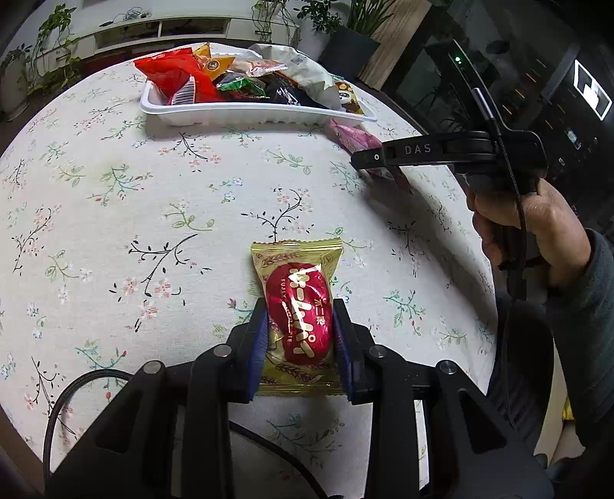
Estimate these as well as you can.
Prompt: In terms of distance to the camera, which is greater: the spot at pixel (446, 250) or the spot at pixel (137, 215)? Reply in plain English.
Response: Between the spot at pixel (446, 250) and the spot at pixel (137, 215), the one lying at greater depth is the spot at pixel (446, 250).

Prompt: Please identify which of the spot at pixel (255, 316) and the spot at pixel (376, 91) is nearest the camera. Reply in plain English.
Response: Between the spot at pixel (255, 316) and the spot at pixel (376, 91), the one more in the foreground is the spot at pixel (255, 316).

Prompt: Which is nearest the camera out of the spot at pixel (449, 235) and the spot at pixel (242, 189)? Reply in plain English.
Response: Measured from the camera, the closer of the spot at pixel (449, 235) and the spot at pixel (242, 189) is the spot at pixel (242, 189).

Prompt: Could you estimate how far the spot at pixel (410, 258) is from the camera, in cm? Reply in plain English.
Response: Seen from the camera, the spot at pixel (410, 258) lies at a depth of 19.9 centimetres.

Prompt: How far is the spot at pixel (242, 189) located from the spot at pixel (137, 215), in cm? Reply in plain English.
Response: The 3D distance between the spot at pixel (242, 189) and the spot at pixel (137, 215) comes to 8.3 centimetres.

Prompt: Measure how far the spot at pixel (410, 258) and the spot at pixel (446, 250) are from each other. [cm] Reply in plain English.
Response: A straight line from the spot at pixel (410, 258) to the spot at pixel (446, 250) would be 6.9 centimetres long.

